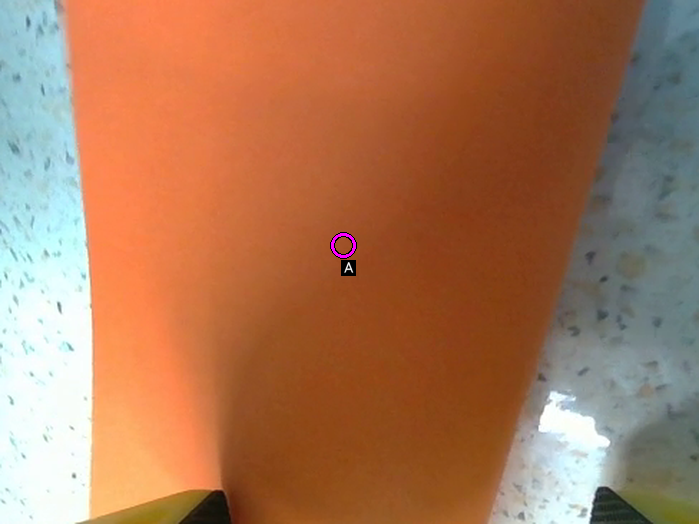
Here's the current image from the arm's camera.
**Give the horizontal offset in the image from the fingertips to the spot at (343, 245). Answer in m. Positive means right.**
-0.011

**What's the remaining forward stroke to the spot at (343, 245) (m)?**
0.017

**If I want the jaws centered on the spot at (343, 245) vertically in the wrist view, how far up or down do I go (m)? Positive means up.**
0.041

